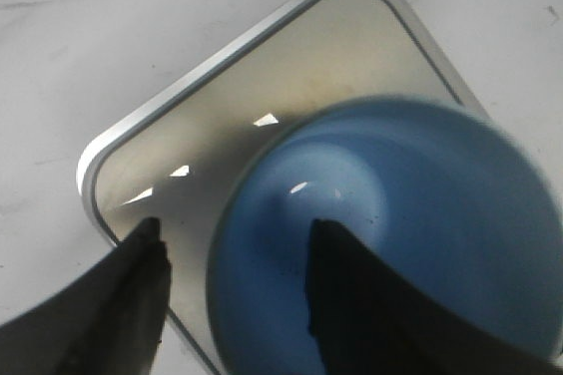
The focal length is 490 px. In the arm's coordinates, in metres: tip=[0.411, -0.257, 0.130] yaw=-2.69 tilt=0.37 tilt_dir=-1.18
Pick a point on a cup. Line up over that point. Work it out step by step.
Cup: pixel (402, 224)
Spot straight below the gripper: (236, 252)
Error right in the image ≈ 0.051 m
Error up in the image ≈ 0.010 m
Image right, in the arm's axes = (cos(yaw), sin(yaw)) = (cos(-2.69), sin(-2.69)) = (-0.900, -0.436)
Image up, in the arm's axes = (-sin(yaw), cos(yaw)) = (0.436, -0.900)
Move = error right × image right + error up × image up = 0.051 × (-0.900, -0.436) + 0.010 × (0.436, -0.900) = (-0.042, -0.031) m
Goal = tip + move = (0.411, -0.257) + (-0.042, -0.031) = (0.369, -0.288) m
Length of the move = √((-0.042)² + (-0.031)²) = 0.052 m
Lined up before the move (within 0.02 m)? 0.052 ≥ 0.02, so no
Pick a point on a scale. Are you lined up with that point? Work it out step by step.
Scale: pixel (224, 115)
Spot straight below the gripper: (236, 252)
Error right in the image ≈ -0.005 m
Error up in the image ≈ 0.044 m
Image right, in the arm's axes = (cos(yaw), sin(yaw)) = (cos(-2.69), sin(-2.69)) = (-0.900, -0.436)
Image up, in the arm's axes = (-sin(yaw), cos(yaw)) = (0.436, -0.900)
Move = error right × image right + error up × image up = -0.005 × (-0.900, -0.436) + 0.044 × (0.436, -0.900) = (0.024, -0.037) m
Goal = tip + move = (0.411, -0.257) + (0.024, -0.037) = (0.435, -0.294) m
Length of the move = √(0.024² + (-0.037)²) = 0.044 m
Lined up (within 0.02 m)? 0.044 ≥ 0.02, so no
